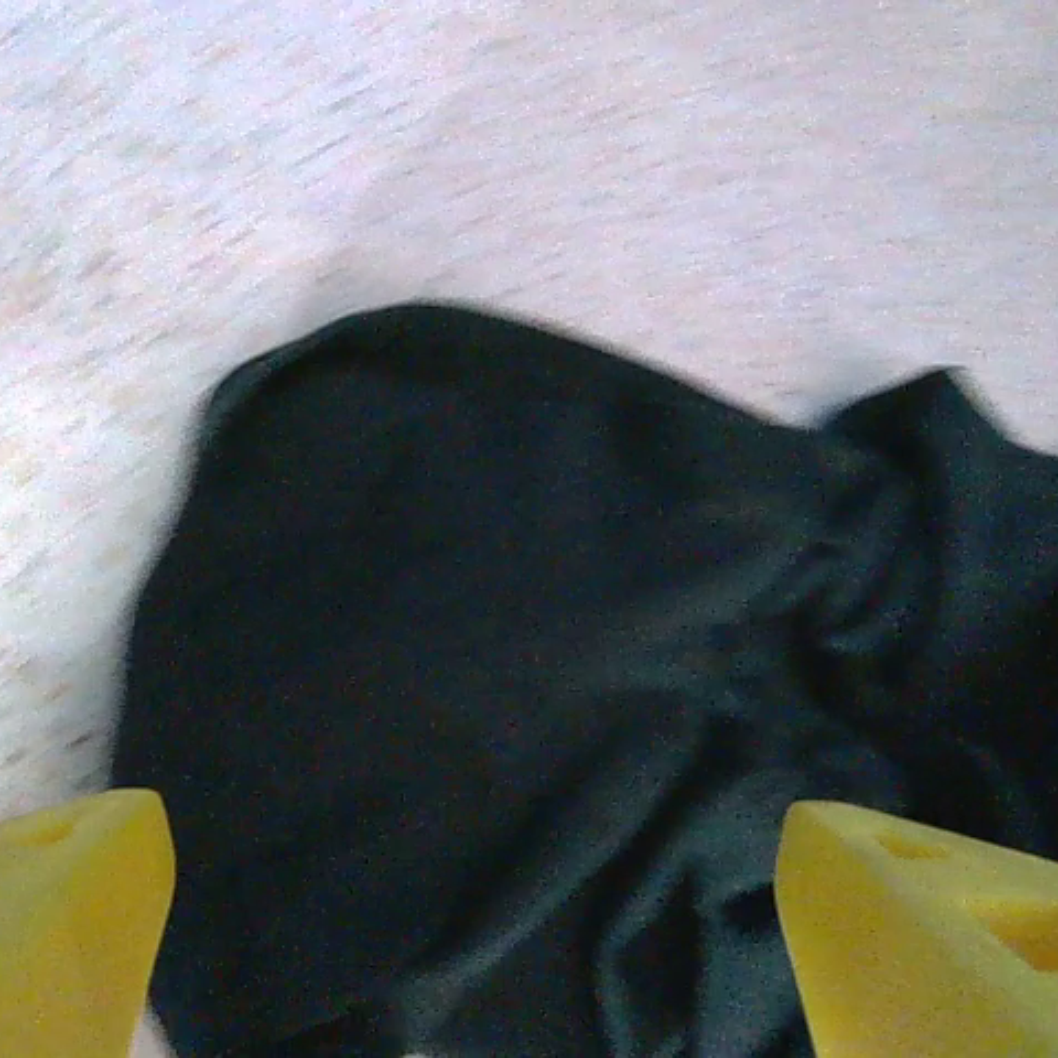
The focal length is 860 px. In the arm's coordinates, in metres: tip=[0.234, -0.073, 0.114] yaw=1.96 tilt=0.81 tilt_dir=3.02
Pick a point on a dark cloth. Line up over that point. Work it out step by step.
Dark cloth: at (512, 627)
Spot straight below the gripper: (280, 784)
Offset right in the image ≈ 0.050 m
Offset up in the image ≈ 0.032 m
Image right, in the arm's axes = (cos(yaw), sin(yaw)) = (cos(1.96), sin(1.96)) = (-0.379, 0.925)
Image up, in the arm's axes = (-sin(yaw), cos(yaw)) = (-0.925, -0.379)
Move = offset right × image right + offset up × image up = 0.050 × (-0.379, 0.925) + 0.032 × (-0.925, -0.379) = (-0.049, 0.034) m
Target = tip + move = (0.234, -0.073) + (-0.049, 0.034) = (0.185, -0.039) m
Distance to move = √((-0.049)² + 0.034²) = 0.060 m
Already lined up (within 0.02 m)? 0.060 ≥ 0.02, so no
